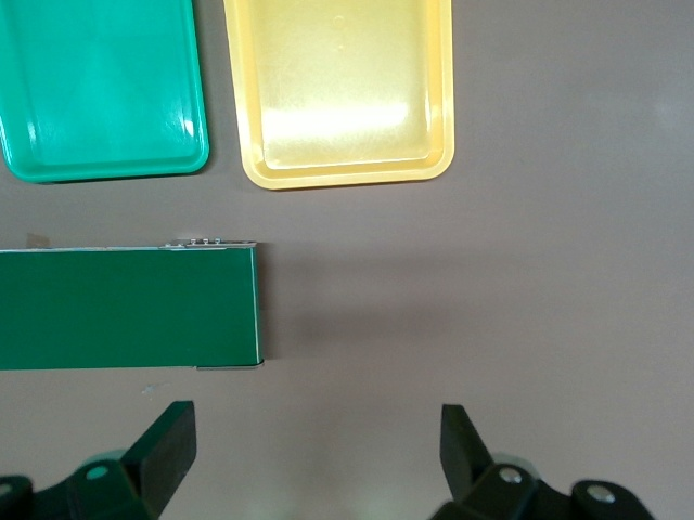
Would you say pixel (513,113) sits under 26 cm away from the camera?
=> No
Would you say pixel (413,205) sits under 40 cm away from the camera?
=> No
Would you say pixel (665,33) sits under 40 cm away from the camera?
=> No
Would you say pixel (240,140) sits under 40 cm away from the camera?
=> No
Would you say pixel (151,297) sits under 20 cm away from the camera?
=> No
Would you say pixel (446,387) sits under 30 cm away from the camera?
=> No
